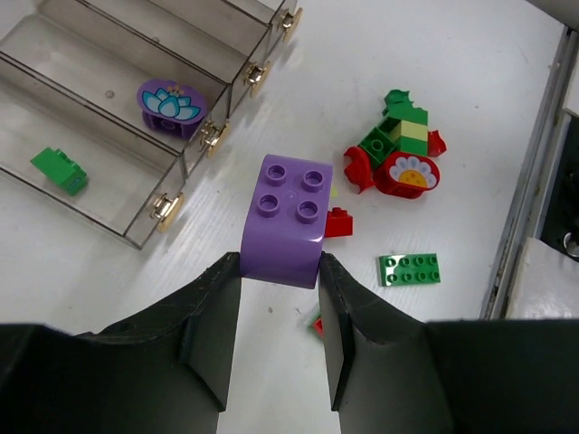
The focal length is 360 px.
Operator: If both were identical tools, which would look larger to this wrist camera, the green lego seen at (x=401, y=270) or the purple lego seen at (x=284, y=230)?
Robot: The purple lego.
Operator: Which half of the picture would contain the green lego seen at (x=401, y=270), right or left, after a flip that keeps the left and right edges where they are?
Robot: Right.
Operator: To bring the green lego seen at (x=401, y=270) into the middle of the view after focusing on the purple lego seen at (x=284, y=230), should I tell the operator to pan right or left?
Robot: Right.
